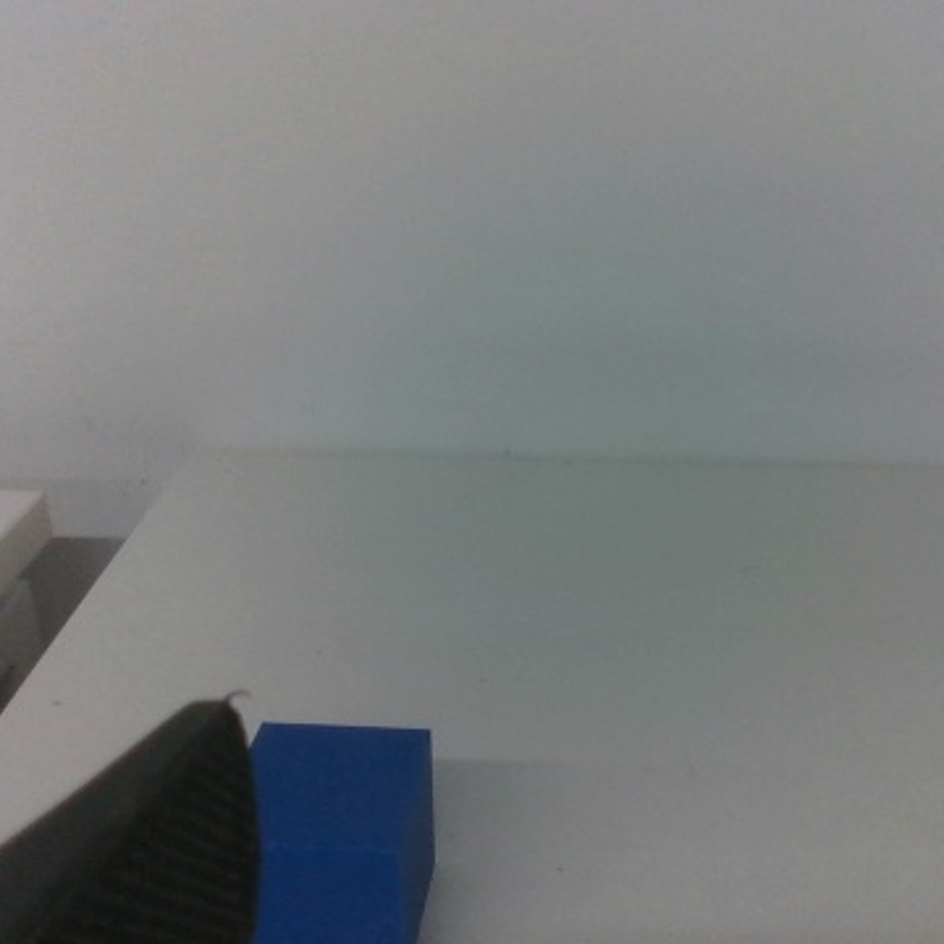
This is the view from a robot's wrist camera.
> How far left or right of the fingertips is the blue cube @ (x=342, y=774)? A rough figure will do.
Left: 68 millimeters.
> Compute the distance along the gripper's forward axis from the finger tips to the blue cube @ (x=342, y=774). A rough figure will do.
176 millimeters.
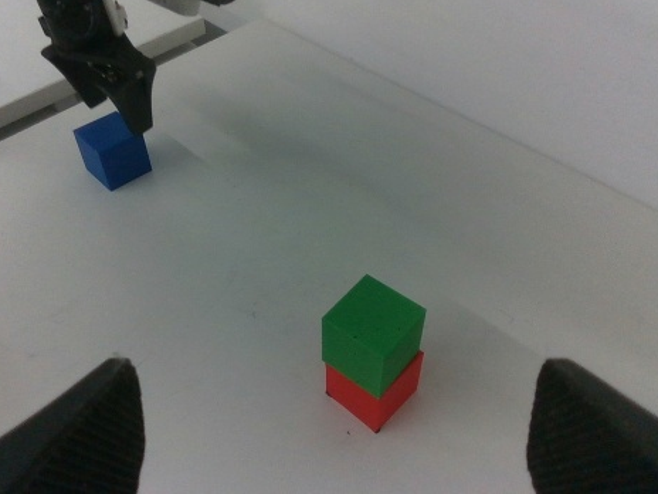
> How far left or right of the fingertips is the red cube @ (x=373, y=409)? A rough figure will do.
Right: 42 millimeters.
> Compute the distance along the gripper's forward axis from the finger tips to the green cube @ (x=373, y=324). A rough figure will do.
267 millimeters.
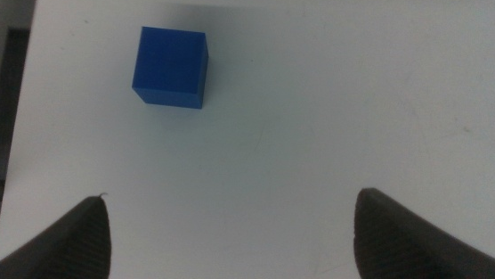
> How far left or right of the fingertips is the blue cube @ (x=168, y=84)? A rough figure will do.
Left: 40 millimeters.
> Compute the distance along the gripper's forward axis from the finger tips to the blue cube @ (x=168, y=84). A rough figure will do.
185 millimeters.
